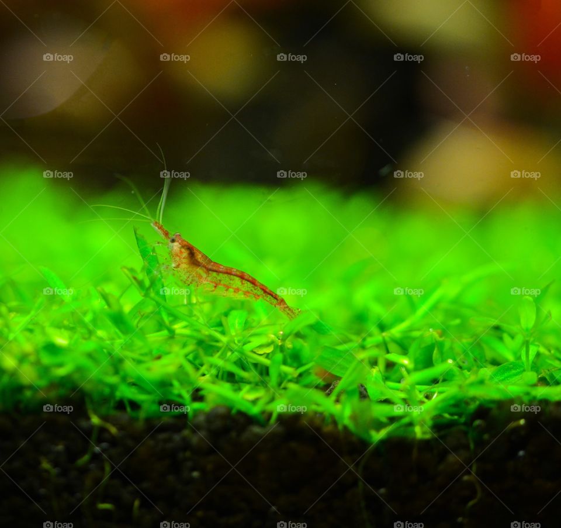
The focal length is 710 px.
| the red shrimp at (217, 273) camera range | 10 cm |
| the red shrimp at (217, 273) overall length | 2 cm |
